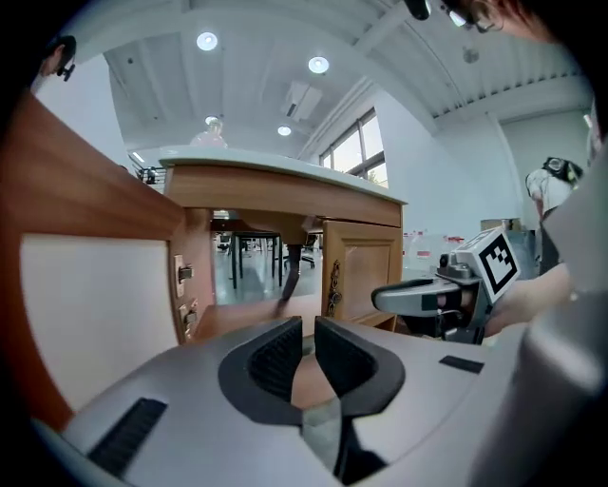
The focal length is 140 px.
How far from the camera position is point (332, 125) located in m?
4.156

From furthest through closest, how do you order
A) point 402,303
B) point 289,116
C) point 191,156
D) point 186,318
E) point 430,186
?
point 289,116, point 430,186, point 186,318, point 191,156, point 402,303

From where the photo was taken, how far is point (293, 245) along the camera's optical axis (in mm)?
440

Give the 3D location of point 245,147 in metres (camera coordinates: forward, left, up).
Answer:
(5.156, 2.546, 4.152)

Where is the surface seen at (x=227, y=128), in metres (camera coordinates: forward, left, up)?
(4.311, 3.062, 4.588)

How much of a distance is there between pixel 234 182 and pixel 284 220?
0.186 metres

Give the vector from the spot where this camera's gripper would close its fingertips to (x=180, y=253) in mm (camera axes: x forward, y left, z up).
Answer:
(95, 228, 40)

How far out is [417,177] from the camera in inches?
86.21

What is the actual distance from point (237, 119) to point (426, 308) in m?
6.791

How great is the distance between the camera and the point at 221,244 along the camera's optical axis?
5.930 metres

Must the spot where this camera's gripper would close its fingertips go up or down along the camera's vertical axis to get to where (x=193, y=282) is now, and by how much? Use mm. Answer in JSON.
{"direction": "down", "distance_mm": 29}

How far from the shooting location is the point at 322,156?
5676mm

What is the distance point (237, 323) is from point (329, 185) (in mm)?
404

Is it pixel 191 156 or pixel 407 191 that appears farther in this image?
pixel 407 191

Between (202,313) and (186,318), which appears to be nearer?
(186,318)

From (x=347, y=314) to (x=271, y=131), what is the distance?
22.293 ft

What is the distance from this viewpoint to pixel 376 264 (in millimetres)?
359

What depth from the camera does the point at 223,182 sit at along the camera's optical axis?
207 millimetres

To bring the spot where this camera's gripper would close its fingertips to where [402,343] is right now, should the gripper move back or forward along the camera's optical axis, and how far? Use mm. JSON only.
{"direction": "back", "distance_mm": 61}

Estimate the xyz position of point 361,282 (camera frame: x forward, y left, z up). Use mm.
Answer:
(338, -138, -92)

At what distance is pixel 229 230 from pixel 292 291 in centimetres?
34.4

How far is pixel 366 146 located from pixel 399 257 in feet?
15.117

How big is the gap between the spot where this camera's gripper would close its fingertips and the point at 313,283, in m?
1.247

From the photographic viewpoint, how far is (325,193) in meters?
0.285

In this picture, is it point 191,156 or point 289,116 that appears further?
point 289,116

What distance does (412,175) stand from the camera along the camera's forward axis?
227.5 cm

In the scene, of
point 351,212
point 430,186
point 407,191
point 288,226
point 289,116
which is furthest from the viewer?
point 289,116
